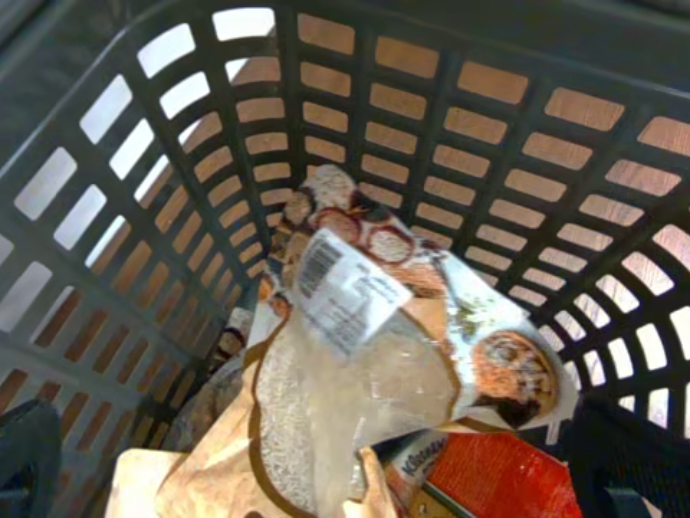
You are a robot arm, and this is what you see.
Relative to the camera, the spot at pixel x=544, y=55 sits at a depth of 167 millimetres.
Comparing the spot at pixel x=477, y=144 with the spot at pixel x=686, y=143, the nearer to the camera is the spot at pixel x=686, y=143.
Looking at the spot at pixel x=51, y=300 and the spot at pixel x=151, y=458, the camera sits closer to the spot at pixel x=51, y=300.
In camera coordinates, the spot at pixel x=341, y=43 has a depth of 193 millimetres.
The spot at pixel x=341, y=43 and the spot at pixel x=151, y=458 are 224 millimetres apart.
